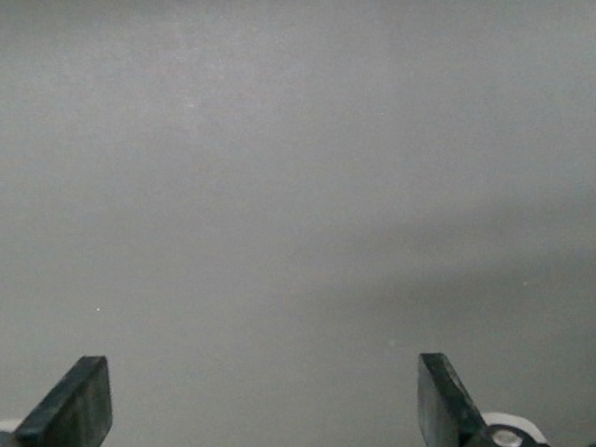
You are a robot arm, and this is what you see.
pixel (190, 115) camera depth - 0.551 m
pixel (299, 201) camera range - 0.563 m
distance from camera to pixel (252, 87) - 0.543 m
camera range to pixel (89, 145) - 0.561 m
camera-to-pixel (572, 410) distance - 0.593 m
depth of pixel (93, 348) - 0.603 m
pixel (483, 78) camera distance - 0.532 m
